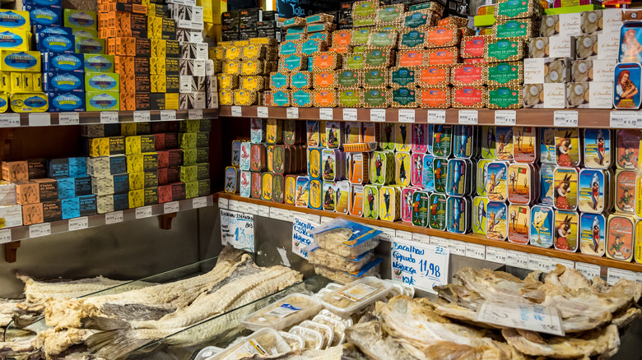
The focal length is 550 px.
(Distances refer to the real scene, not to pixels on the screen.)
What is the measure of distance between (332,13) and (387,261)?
5.96ft

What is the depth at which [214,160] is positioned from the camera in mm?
5008

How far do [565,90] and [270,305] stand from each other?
1.83m

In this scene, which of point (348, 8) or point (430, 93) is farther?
point (348, 8)

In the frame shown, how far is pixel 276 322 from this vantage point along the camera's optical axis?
2.49 metres

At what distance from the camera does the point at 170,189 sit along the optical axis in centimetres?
424

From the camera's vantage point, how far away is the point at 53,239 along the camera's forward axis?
3863 millimetres

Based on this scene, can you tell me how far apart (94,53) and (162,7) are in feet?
2.27

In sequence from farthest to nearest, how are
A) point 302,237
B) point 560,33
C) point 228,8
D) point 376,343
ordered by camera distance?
point 228,8 → point 302,237 → point 560,33 → point 376,343

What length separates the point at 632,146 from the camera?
105 inches

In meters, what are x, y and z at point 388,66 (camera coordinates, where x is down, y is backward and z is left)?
(-0.71, -3.42, -0.42)

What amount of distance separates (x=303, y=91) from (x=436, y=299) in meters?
2.09

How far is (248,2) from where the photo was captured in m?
5.16

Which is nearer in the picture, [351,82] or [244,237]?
[351,82]

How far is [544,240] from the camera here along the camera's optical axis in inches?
116

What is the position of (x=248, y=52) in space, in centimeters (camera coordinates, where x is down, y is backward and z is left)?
(-99, -424, 56)

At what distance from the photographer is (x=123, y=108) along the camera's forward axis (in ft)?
12.5

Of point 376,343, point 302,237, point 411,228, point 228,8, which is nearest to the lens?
point 376,343

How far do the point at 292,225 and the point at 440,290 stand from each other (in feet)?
6.95

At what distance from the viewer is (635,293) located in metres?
2.09

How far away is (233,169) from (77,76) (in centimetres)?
146

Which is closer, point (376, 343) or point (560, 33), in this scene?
point (376, 343)

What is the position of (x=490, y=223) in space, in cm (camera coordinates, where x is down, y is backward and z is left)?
(25, -314, -97)
